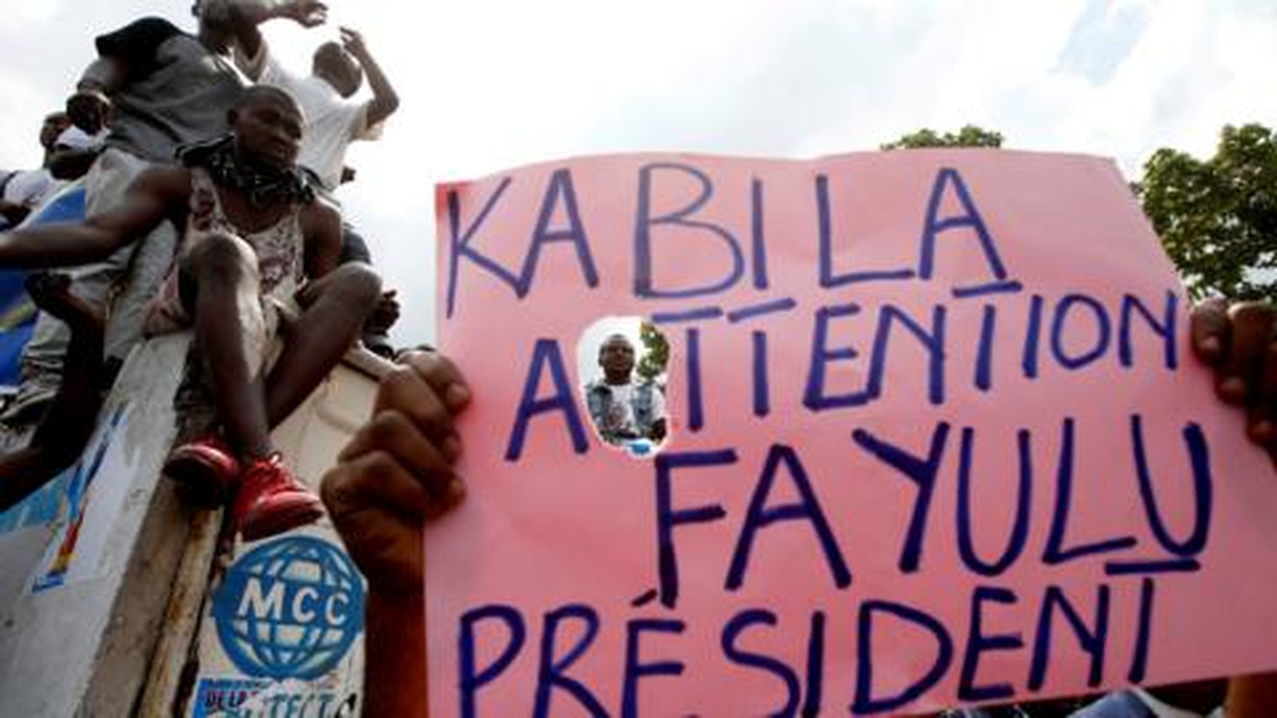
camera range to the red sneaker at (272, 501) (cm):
241.5
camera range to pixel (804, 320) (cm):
174.4
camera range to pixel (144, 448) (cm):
272.1
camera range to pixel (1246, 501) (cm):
169.0
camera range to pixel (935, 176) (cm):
184.2
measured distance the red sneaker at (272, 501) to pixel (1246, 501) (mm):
1967
